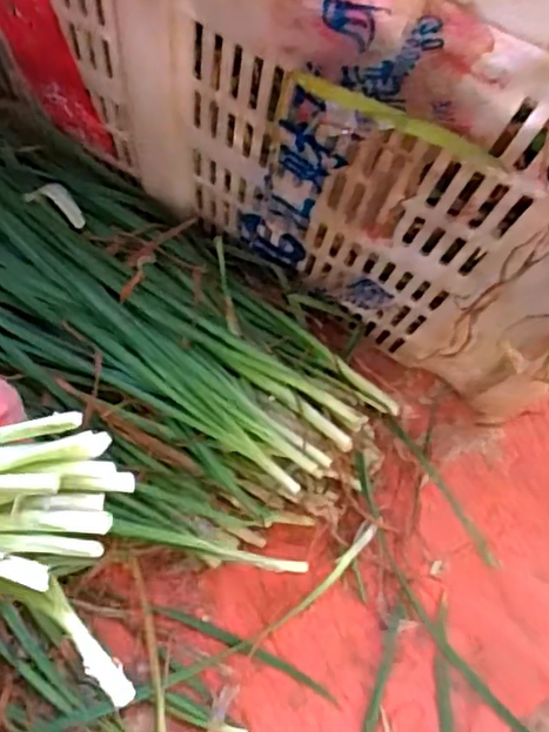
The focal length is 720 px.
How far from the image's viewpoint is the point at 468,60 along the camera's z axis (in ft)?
0.878

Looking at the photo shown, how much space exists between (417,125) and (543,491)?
0.322m

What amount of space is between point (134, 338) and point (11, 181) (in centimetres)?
16.5

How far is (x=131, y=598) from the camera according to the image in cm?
46.9

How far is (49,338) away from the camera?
0.471 metres

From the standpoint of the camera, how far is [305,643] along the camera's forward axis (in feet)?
1.569

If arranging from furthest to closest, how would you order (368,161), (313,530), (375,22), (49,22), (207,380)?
(313,530) → (207,380) → (49,22) → (368,161) → (375,22)

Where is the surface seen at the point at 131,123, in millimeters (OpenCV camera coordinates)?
(-90, -151, 436)

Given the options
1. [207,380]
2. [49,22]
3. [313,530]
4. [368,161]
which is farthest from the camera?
[313,530]

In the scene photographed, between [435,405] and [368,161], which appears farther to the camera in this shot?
[435,405]

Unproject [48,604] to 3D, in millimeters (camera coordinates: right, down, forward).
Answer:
(-98, 103, 305)

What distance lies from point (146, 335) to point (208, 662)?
21.3 centimetres

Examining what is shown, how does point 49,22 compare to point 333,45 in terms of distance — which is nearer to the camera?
point 333,45

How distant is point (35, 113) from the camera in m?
0.497

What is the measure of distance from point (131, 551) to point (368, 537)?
15.8 cm

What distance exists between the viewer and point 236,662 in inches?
18.30

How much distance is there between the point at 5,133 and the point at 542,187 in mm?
398

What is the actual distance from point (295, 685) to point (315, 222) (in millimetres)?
292

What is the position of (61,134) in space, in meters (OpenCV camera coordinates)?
(-0.155, -0.168, 0.502)

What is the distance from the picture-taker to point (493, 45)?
25.7 cm

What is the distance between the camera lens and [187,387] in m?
0.452

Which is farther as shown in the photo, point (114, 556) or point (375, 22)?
point (114, 556)

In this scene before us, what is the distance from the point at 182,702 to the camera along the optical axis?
0.452 m
